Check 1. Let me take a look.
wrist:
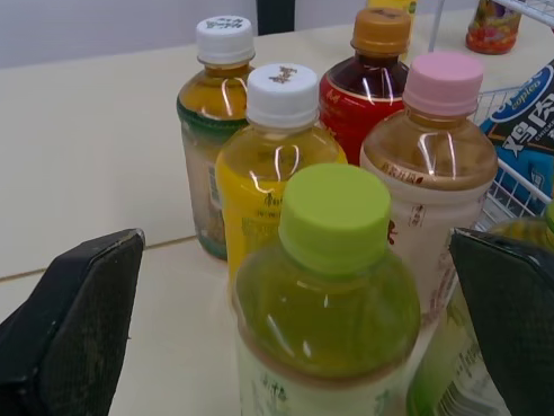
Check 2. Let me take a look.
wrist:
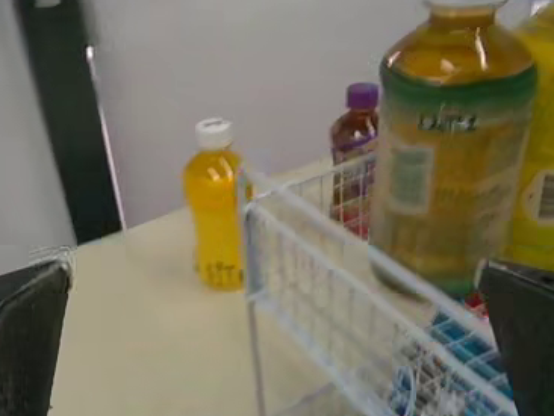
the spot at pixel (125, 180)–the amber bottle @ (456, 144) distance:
60.5 centimeters
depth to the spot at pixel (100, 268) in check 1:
7.6 centimeters
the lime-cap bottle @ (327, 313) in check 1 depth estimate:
12.8 centimeters
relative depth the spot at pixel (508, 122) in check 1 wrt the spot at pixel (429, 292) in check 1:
9.9 centimeters
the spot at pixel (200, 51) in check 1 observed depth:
22.5 centimeters
